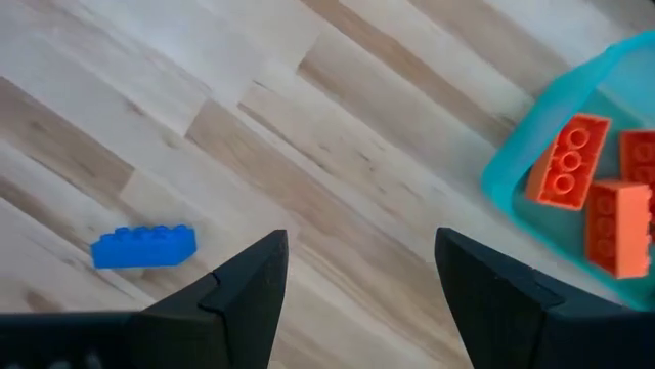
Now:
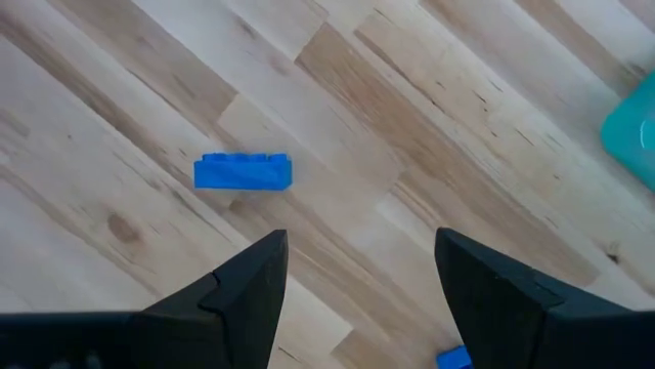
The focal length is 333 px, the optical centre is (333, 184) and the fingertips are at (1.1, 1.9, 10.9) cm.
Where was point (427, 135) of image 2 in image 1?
[318, 196]
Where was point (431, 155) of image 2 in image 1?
[323, 214]
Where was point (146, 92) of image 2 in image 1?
[49, 175]
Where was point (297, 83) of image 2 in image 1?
[190, 156]
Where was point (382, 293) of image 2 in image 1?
[295, 346]
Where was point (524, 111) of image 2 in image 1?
[407, 166]
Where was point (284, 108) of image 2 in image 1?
[180, 180]
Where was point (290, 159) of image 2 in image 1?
[193, 228]
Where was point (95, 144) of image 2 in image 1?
[9, 229]
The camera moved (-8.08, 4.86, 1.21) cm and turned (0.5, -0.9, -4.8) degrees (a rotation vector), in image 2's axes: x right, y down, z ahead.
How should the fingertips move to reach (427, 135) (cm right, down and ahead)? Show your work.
Same point in image 1: (318, 196)
Lens distortion: small
With the camera's turn undone = (318, 196) rotated by (-0.5, 0.9, 4.8) degrees = (322, 198)
Disparity in x = 322 - 427 = -105 px
Pixels from centre = 322 - 333 = -11 px
Depth = (focal length * move right - pixels from centre * move ahead) / disparity = (333 * (-8.08) - (-11) * 1.21) / (-105) = (-2690.64 - (-13.31)) / (-105) = -2677.33 / (-105) = 25.5 cm
Right of the camera = (x - centre x) * depth / focal length = (427 - 333) * 25.5 / 333 = 7.2 cm
Down from the camera = (y - centre y) * depth / focal length = (135 - 184) * 25.5 / 333 = -3.8 cm
Offset = (right, down, depth) - fingertips = (7.2, -3.8, 25.5) - (1.1, 1.9, 10.9) = (6.1, -5.7, 14.6) cm
Between the fingers? no
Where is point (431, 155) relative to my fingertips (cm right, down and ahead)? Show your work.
Same point in image 1: (323, 214)
Lens distortion: small
With the camera's turn undone = (323, 214) rotated by (-0.5, 0.9, 4.8) degrees = (326, 216)
Disparity in x = 326 - 431 = -105 px
Pixels from centre = 326 - 333 = -7 px
Depth = (focal length * move right - pixels from centre * move ahead) / disparity = (333 * (-8.08) - (-7) * 1.21) / (-105) = (-2690.64 - (-8.47)) / (-105) = -2682.17 / (-105) = 25.5 cm
Right of the camera = (x - centre x) * depth / focal length = (431 - 333) * 25.5 / 333 = 7.5 cm
Down from the camera = (y - centre y) * depth / focal length = (155 - 184) * 25.5 / 333 = -2.2 cm
Offset = (right, down, depth) - fingertips = (7.5, -2.2, 25.5) - (1.1, 1.9, 10.9) = (6.4, -4.1, 14.6) cm
Between the fingers? no
